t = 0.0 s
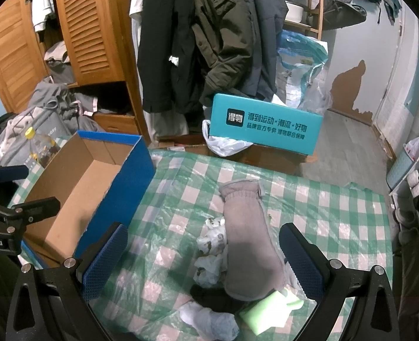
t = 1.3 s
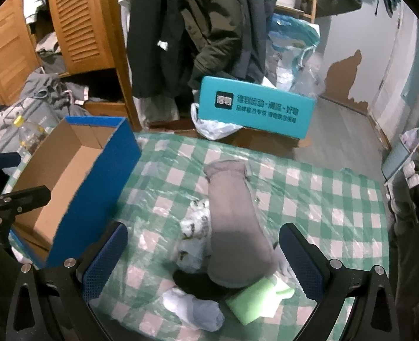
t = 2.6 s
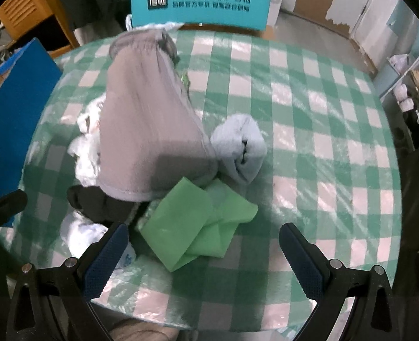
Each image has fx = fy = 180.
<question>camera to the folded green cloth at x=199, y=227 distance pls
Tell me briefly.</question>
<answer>About 14.5 centimeters from the camera.</answer>
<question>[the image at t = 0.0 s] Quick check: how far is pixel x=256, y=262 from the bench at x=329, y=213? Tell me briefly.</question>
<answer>Approximately 22.2 centimeters.</answer>
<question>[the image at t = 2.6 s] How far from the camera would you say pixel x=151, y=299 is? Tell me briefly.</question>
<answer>Estimated at 13.0 centimeters.</answer>
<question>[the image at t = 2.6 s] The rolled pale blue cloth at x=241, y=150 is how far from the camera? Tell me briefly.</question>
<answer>Close to 16.0 centimeters.</answer>
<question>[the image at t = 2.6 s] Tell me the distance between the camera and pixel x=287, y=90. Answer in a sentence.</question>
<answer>It's 22.3 centimeters away.</answer>
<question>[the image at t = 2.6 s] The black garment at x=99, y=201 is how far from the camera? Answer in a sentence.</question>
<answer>Its depth is about 14.2 centimeters.</answer>
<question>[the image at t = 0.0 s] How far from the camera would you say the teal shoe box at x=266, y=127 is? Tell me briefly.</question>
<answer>About 50.9 centimeters.</answer>
